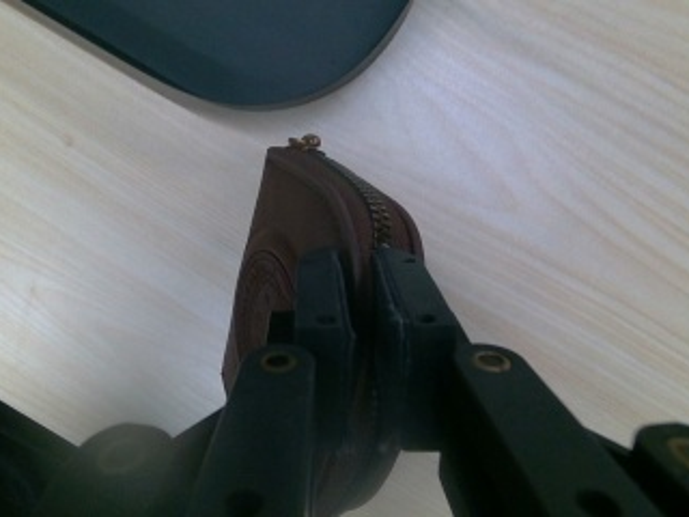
[request] Say the depth of pixel [603, 468]. (in inches) Round it. Use a full sentence.
[reply] The camera sees pixel [603, 468] at a depth of 2 in.
[request] Say the depth of pixel [446, 175]. (in inches) Round it. Use a full sentence.
[reply] The camera sees pixel [446, 175] at a depth of 9 in.
[request] Say the depth of pixel [173, 386]. (in inches) Round it. Use a full sentence.
[reply] The camera sees pixel [173, 386] at a depth of 10 in.
[request] Say the depth of pixel [556, 89]. (in inches) Round it. Use a full sentence.
[reply] The camera sees pixel [556, 89] at a depth of 9 in.
